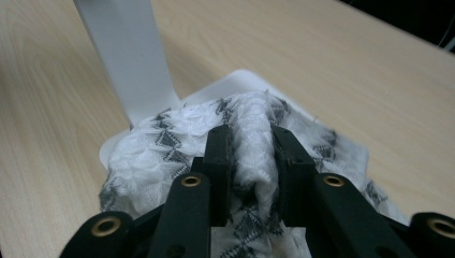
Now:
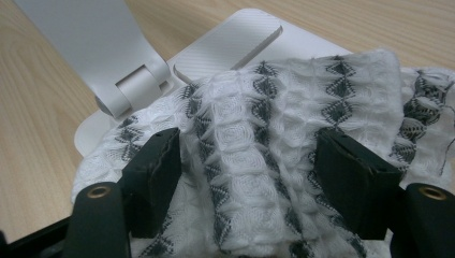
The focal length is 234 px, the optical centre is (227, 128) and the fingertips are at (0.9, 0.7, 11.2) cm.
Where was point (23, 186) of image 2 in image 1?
[43, 186]
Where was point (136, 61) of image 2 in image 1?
[165, 104]
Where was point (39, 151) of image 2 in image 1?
[58, 157]
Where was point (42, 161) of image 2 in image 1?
[62, 168]
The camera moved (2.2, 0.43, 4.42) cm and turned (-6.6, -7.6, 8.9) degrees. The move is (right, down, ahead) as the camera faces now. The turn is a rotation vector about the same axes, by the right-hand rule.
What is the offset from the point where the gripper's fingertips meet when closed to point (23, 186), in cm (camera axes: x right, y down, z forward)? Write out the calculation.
In image 1: (43, 186)
Lens distortion: small
Corrected for the turn = (43, 186) rotated by (6.6, 7.6, -8.9) degrees = (100, 177)
Disparity in x = 100 - 23 = 77 px
Pixels from centre = 100 - 227 = -127 px
Depth = (focal length * move right - pixels from centre * move ahead) / disparity = (234 * 2.2 - (-127) * 4.42) / 77 = (514.8 - (-561.34)) / 77 = 1076.14 / 77 = 14.0 cm
Right of the camera = (x - centre x) * depth / focal length = (23 - 227) * 14.0 / 234 = -12.2 cm
Down from the camera = (y - centre y) * depth / focal length = (186 - 128) * 14.0 / 234 = 3.5 cm
From the fingertips = (right, down, depth) - fingertips = (-12.2, 3.5, 14.0) - (0.9, 0.7, 11.2) = (-13.1, 2.8, 2.8) cm
If I closed now, would that point be between the fingertips? no
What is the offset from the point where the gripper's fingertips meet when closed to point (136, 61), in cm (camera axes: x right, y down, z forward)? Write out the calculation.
In image 1: (165, 104)
Lens distortion: small
Corrected for the turn = (165, 104) rotated by (6.6, 7.6, -8.9) degrees = (191, 85)
Disparity in x = 191 - 136 = 55 px
Pixels from centre = 191 - 227 = -36 px
Depth = (focal length * move right - pixels from centre * move ahead) / disparity = (234 * 2.2 - (-36) * 4.42) / 55 = (514.8 - (-159.12)) / 55 = 673.92 / 55 = 12.3 cm
Right of the camera = (x - centre x) * depth / focal length = (136 - 227) * 12.3 / 234 = -4.8 cm
Down from the camera = (y - centre y) * depth / focal length = (61 - 128) * 12.3 / 234 = -3.5 cm
From the fingertips = (right, down, depth) - fingertips = (-4.8, -3.5, 12.3) - (0.9, 0.7, 11.2) = (-5.7, -4.2, 1.1) cm
If I closed now, would that point be between the fingertips? no
